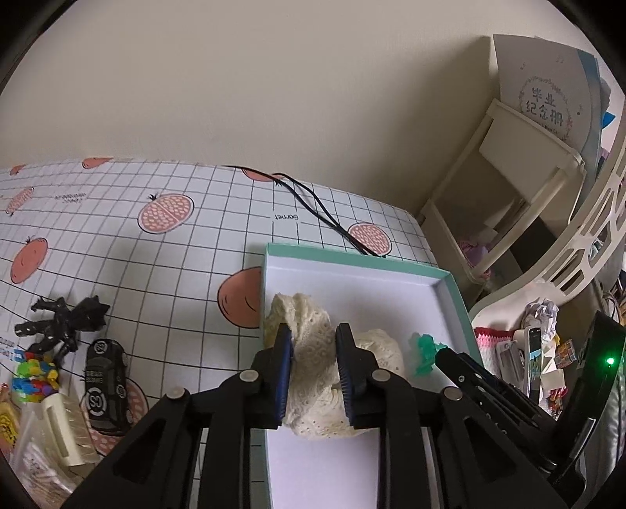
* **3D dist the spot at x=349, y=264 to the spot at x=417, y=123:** 30.5cm.
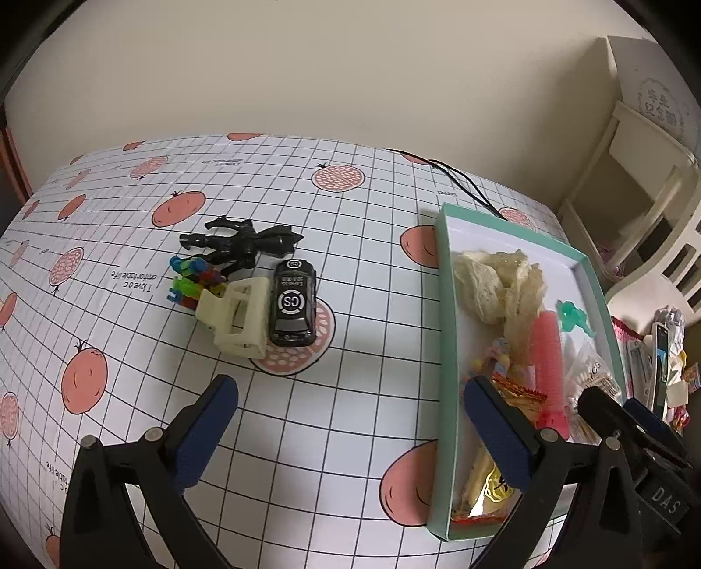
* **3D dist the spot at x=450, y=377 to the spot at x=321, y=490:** 11.2cm.
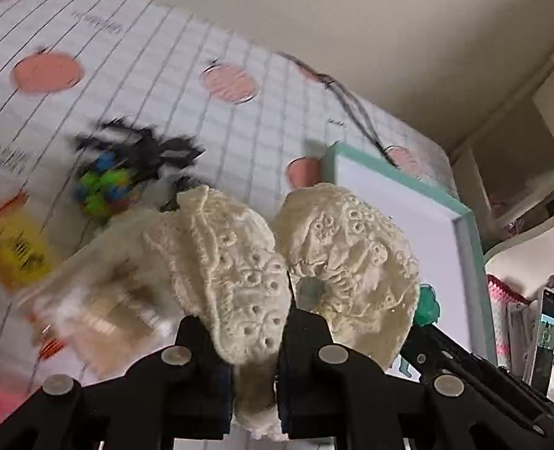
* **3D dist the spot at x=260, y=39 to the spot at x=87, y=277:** 47.8cm.
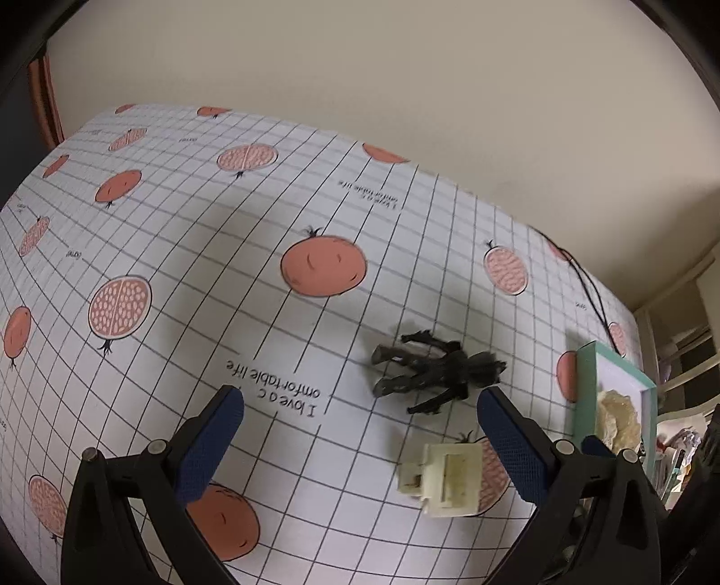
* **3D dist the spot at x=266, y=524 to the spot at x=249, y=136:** 40.5cm.
